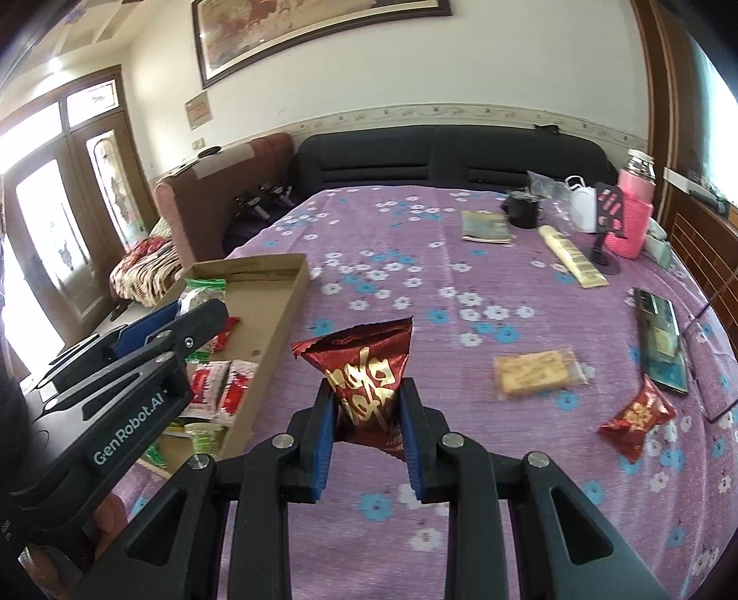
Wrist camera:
<question>what is distance between the purple flowered cloth at (415, 259) and the cream tube at (572, 263)
Options: 3 inches | 9 inches | 5 inches</question>
<answer>9 inches</answer>
<question>Checking: how far is the black cup at (524, 210) from my camera right now?
Options: 42 inches | 68 inches | 16 inches | 26 inches</question>
<answer>16 inches</answer>
<question>If you stretched a string from the wrapped biscuit bar at (533, 374) straight to the point at (351, 336), how long would it be?
Options: 31 inches | 19 inches | 12 inches | 7 inches</question>
<answer>7 inches</answer>
<question>Quick one: depth of the point at (492, 384)?
Options: 32 inches | 21 inches | 9 inches | 14 inches</question>
<answer>9 inches</answer>
<question>Depth reading at the booklet at (487, 226)?
Options: 10 inches | 17 inches</question>
<answer>17 inches</answer>
